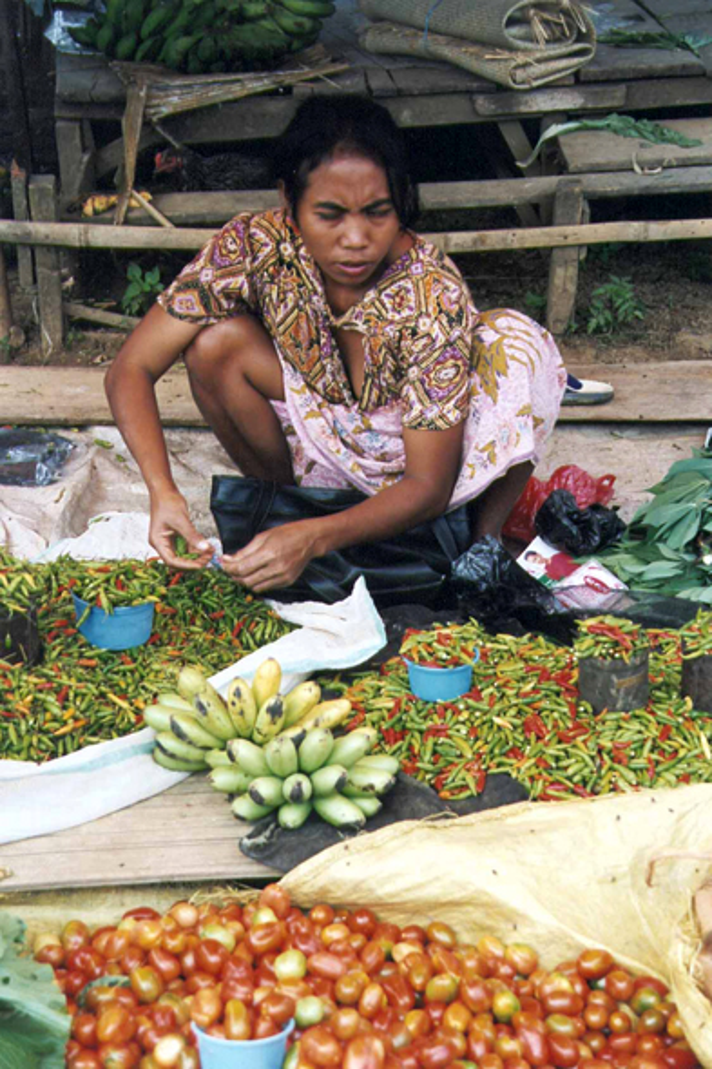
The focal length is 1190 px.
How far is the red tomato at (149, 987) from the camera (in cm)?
205.9
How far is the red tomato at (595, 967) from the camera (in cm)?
212.5
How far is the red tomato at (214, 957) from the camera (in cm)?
210.2
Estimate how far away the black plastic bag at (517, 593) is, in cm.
310.7
